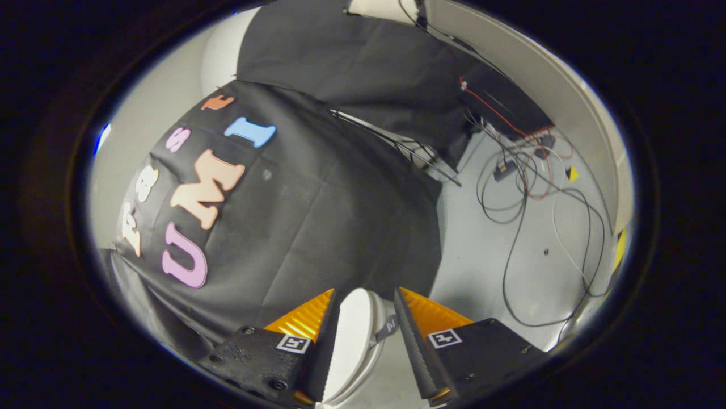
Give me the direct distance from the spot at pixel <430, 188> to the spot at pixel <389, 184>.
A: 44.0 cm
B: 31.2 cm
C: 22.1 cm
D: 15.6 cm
B
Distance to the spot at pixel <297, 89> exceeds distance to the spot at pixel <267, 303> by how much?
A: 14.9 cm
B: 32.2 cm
B
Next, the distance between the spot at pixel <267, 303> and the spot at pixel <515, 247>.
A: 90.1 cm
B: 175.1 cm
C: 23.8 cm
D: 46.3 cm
A
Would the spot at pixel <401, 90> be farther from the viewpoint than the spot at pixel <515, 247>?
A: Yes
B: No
A
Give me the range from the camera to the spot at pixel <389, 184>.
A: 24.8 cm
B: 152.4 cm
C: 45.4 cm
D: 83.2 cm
D
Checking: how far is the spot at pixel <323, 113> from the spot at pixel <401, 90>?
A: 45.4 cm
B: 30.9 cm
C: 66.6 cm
A
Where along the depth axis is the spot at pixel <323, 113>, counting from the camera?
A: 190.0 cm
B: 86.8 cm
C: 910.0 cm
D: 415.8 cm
B
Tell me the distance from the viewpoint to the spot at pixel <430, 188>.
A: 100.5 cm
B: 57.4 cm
A
